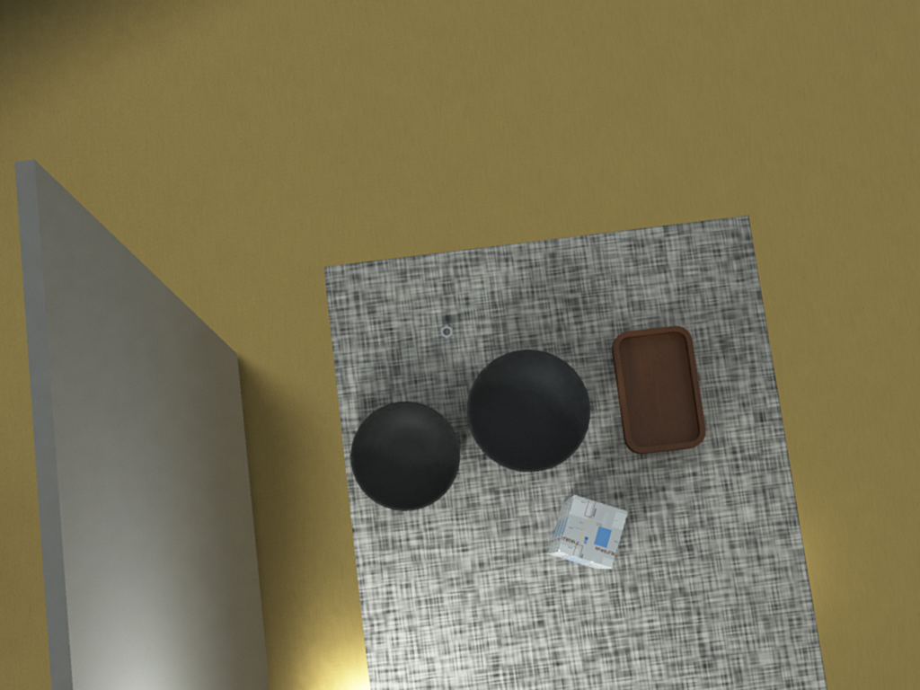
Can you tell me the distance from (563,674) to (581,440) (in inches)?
12.43

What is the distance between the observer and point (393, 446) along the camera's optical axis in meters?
1.82

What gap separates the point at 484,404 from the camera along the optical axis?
1818mm

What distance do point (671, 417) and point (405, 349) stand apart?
0.38m

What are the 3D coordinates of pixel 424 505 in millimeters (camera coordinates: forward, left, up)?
(1768, 48, -215)

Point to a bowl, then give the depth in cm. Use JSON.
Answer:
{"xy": [528, 411], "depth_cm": 182.9}

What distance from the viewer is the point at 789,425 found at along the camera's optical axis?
8.156ft

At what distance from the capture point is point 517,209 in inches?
100.67

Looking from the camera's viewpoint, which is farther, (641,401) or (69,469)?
(641,401)

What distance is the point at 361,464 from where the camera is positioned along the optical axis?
180.0cm

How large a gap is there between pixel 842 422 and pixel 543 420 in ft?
2.94

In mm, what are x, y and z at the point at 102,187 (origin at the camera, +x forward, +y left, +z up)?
(2565, 696, 307)

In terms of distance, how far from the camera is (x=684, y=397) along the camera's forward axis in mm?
1833

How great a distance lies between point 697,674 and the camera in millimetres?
1773

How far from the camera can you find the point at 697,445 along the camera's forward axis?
1806 millimetres

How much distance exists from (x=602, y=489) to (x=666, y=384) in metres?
0.17

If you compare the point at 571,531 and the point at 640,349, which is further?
the point at 640,349

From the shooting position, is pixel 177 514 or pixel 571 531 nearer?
pixel 571 531

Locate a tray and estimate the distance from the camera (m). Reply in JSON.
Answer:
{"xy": [659, 390], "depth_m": 1.835}
